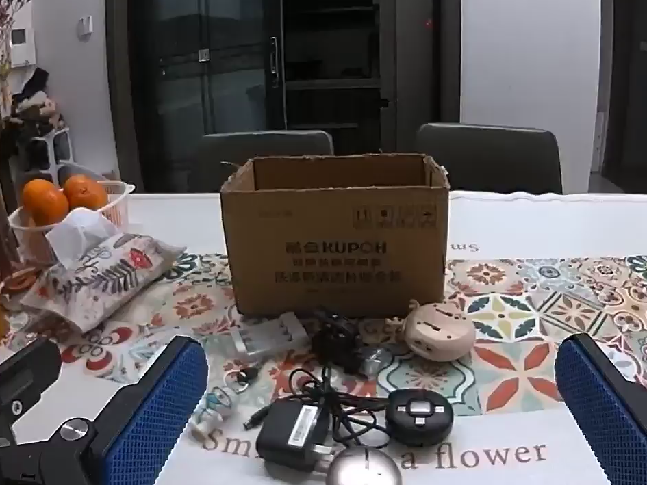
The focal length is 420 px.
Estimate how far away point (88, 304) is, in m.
0.392
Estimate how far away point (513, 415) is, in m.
0.316
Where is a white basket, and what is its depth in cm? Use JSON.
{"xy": [36, 251], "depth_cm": 53.3}
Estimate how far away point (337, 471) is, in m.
0.244
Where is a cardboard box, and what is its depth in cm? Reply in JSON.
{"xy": [348, 235], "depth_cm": 41.1}
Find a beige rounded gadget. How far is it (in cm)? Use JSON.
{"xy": [435, 331], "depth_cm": 38.1}
